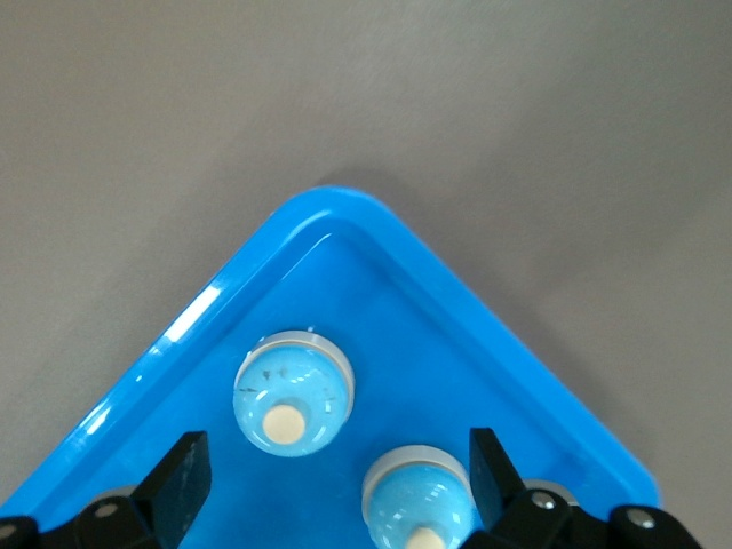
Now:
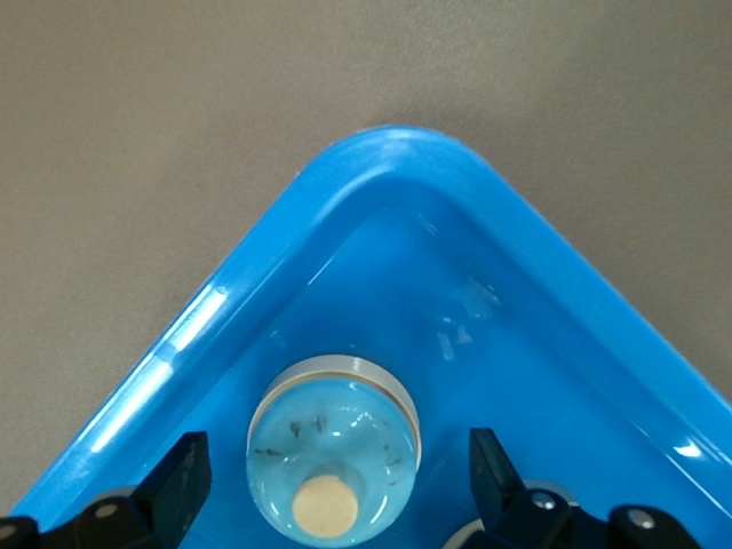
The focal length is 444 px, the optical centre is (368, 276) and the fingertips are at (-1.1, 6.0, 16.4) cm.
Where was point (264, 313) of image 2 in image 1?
[250, 300]
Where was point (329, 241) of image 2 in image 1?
[294, 254]
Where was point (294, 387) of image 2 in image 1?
[268, 350]
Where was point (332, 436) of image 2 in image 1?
[290, 381]
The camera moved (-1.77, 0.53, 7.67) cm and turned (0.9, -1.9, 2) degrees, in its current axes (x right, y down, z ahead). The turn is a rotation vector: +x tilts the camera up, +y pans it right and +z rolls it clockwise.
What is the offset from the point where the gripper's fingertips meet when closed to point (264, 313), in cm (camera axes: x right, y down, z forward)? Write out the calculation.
Same point in image 1: (250, 300)
Lens distortion: small
Corrected for the turn = (250, 300) rotated by (-0.9, 1.9, -2) degrees = (267, 311)
Disparity in x = 267 - 264 = 3 px, too small to triangulate
Estimated depth ≈ 15.6 cm
Right of the camera = (x - centre x) · depth / focal length = (264 - 368) · 15.6 / 444 = -3.7 cm
Down from the camera = (y - centre y) · depth / focal length = (313 - 276) · 15.6 / 444 = 1.3 cm
From the fingertips = (right, down, depth) - fingertips = (-3.7, 1.3, 15.6) - (-1.1, 6.0, 16.4) = (-2.6, -4.7, -0.8) cm
Would the fingertips close on that exact spot? no
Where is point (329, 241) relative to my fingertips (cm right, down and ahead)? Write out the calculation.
Same point in image 1: (294, 254)
Lens distortion: small
Corrected for the turn = (294, 254) rotated by (-0.9, 1.9, -2) degrees = (308, 263)
Disparity in y = 263 - 241 = 22 px
Pixels from centre = 263 - 276 = -13 px
Depth = (focal length · move down - pixels from centre · move ahead) / disparity = (444 · 0.53 - (-13) · 7.67) / 22 = (235.32 - (-99.71)) / 22 = 335.03 / 22 = 15.2 cm
Right of the camera = (x - centre x) · depth / focal length = (329 - 368) · 15.2 / 444 = -1.3 cm
Down from the camera = (y - centre y) · depth / focal length = (241 - 276) · 15.2 / 444 = -1.2 cm
From the fingertips = (right, down, depth) - fingertips = (-1.3, -1.2, 15.2) - (-1.1, 6.0, 16.4) = (-0.2, -7.2, -1.2) cm
Would the fingertips close on that exact spot? no
